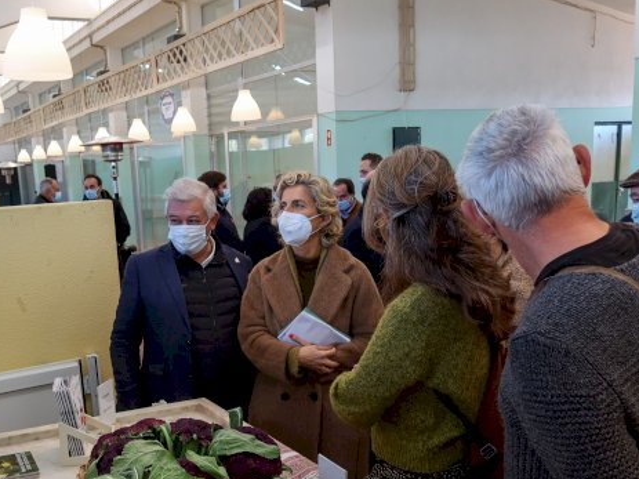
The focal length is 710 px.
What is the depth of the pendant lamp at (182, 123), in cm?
827.3
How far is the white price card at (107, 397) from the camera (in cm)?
252.0
